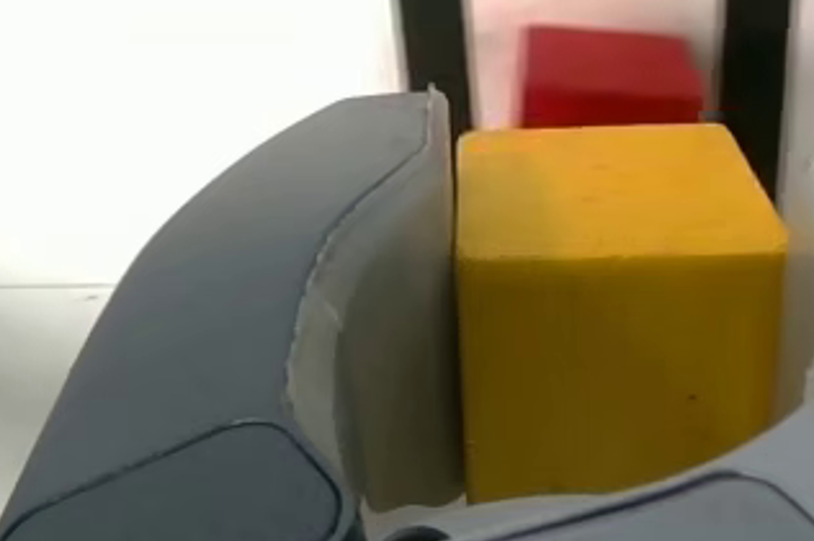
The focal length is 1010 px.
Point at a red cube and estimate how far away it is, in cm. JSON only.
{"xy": [580, 75], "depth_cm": 23.5}
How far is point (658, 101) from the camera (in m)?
0.228
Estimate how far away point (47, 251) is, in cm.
29.9
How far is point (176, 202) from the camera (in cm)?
28.7
